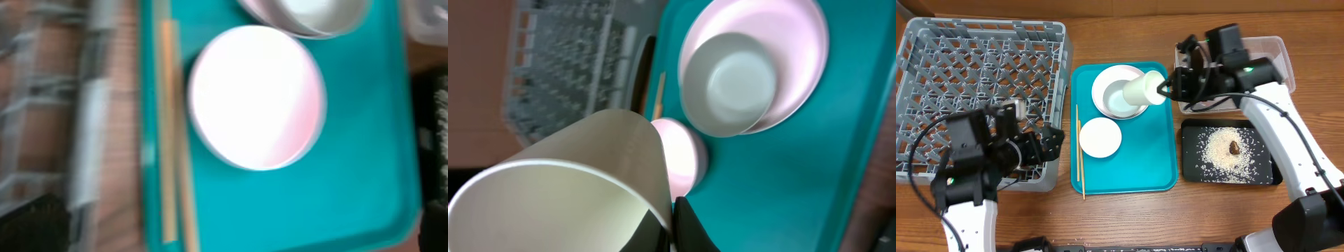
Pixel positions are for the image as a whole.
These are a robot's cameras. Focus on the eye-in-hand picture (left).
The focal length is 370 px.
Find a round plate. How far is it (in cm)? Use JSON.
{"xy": [256, 97], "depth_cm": 31.5}
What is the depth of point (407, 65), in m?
0.46
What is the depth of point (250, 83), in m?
0.31
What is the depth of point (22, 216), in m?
0.08
